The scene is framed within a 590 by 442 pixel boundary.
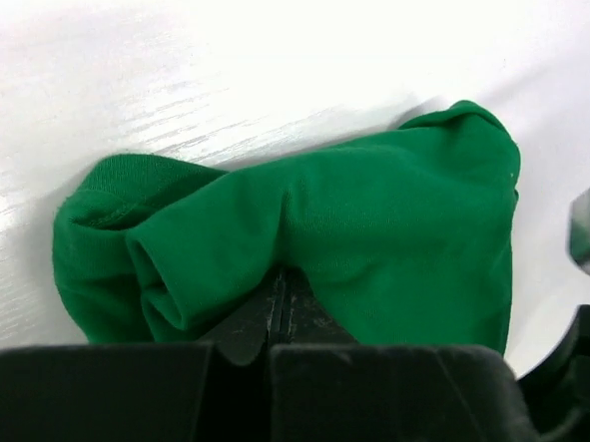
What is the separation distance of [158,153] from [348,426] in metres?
0.120

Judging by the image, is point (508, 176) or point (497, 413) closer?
point (497, 413)

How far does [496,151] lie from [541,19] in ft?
0.393

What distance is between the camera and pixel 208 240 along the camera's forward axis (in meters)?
0.113

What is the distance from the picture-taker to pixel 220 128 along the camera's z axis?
141 millimetres

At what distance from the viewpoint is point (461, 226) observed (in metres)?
0.164

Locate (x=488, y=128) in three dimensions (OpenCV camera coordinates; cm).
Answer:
(8.9, -4.2, 17.6)

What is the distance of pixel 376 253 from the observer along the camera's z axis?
0.150 m

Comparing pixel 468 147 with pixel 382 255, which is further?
pixel 468 147

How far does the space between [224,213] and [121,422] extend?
9.0 cm

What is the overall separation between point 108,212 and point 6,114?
38 mm

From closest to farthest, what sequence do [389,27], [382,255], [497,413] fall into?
[497,413] → [382,255] → [389,27]

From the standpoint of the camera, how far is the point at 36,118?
0.372ft

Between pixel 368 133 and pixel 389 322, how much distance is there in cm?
8.4

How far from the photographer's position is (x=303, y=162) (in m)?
0.134

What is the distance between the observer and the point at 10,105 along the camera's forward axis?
110mm

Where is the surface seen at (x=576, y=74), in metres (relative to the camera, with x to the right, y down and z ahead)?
(0.191, -0.100, 0.260)

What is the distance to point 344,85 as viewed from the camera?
166 millimetres

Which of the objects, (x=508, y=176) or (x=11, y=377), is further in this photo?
(x=508, y=176)

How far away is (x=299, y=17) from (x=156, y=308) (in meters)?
0.118

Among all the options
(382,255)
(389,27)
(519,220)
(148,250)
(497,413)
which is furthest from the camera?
(519,220)

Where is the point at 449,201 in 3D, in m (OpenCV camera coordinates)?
(0.064, -0.008, 0.159)

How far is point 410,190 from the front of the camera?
0.150 m
